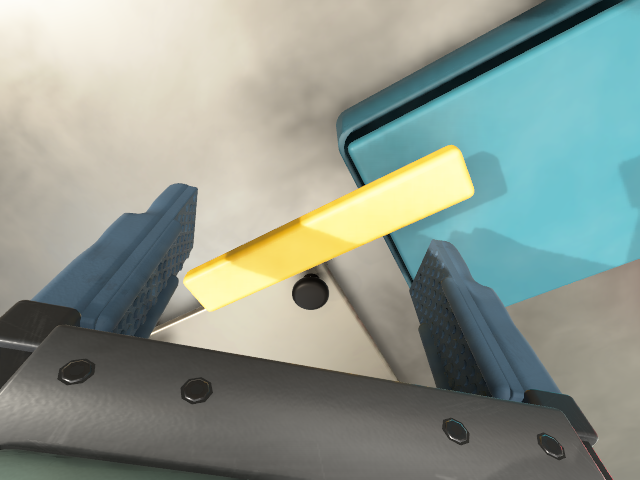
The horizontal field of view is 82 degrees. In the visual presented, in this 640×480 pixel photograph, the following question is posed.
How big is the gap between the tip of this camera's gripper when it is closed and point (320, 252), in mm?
6

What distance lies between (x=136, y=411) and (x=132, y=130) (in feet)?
0.727

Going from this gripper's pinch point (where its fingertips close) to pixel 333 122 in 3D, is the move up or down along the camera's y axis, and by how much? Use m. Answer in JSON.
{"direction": "up", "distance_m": 0.074}

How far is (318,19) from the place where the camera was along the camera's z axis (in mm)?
201

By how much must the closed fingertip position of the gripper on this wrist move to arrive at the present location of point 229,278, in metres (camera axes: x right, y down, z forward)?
(-0.037, 0.016, 0.010)

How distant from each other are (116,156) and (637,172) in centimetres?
29.1

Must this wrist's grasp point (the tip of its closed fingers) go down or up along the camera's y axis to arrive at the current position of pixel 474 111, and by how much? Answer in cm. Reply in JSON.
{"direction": "up", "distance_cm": 5.8}

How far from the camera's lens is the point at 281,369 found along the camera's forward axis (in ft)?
0.212

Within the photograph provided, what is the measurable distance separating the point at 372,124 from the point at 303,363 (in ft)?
0.664

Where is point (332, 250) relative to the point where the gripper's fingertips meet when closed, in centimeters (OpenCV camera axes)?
(0.9, 0.3, 0.3)

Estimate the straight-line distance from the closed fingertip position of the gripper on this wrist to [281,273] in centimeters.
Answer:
2.1

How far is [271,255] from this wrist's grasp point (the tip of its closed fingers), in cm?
1.9

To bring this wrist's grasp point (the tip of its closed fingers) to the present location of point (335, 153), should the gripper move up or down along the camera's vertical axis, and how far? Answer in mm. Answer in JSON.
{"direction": "up", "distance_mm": 57}

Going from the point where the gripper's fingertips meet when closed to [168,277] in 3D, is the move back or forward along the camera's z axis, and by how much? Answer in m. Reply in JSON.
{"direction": "back", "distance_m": 0.027}

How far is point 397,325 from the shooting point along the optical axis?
1.011ft

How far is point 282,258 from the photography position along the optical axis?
0.520 feet

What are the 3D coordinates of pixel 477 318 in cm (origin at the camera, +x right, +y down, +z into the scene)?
(4.7, 2.3, 11.0)

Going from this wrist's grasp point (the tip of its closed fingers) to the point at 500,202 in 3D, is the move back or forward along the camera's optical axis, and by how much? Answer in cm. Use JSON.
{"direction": "forward", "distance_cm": 3.1}

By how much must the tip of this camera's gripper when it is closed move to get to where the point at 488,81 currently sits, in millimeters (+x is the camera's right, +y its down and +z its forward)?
(75, -69, 4)

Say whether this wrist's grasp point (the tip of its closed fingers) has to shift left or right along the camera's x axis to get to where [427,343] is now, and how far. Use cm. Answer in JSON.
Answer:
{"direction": "right", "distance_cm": 4.2}
